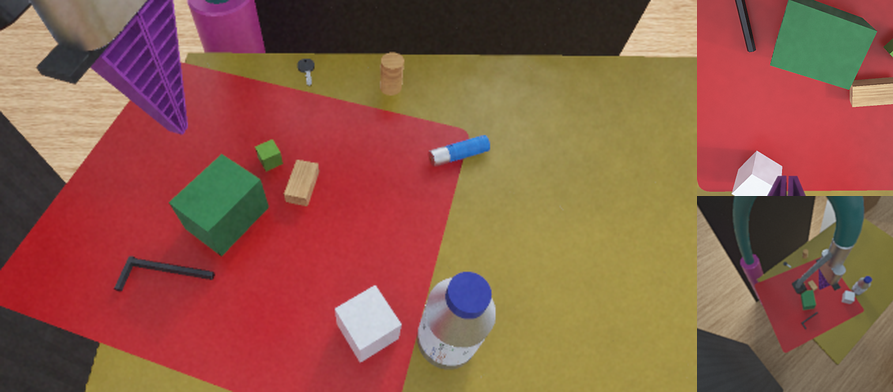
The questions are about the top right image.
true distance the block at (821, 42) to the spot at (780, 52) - 3 centimetres
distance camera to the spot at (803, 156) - 32 centimetres
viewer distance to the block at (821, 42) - 20 centimetres
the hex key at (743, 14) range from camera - 23 centimetres
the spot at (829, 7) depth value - 23 centimetres
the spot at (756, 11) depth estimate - 24 centimetres
